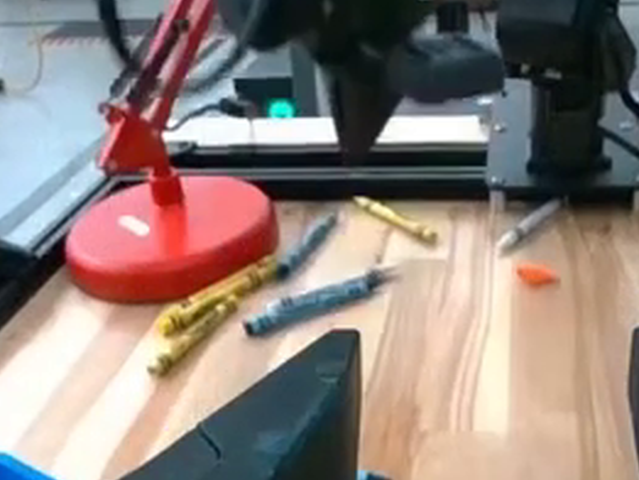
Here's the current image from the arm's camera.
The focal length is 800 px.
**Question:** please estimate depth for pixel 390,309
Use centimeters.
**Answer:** Approximately 49.7 cm

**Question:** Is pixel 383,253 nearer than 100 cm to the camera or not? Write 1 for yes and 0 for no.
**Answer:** 1

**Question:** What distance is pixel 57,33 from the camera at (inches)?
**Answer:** Approximately 198.5 in

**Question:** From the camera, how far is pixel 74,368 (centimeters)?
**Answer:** Approximately 48.6 cm

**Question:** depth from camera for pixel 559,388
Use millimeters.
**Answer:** Approximately 412 mm

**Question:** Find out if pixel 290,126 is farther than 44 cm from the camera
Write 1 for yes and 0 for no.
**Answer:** 1

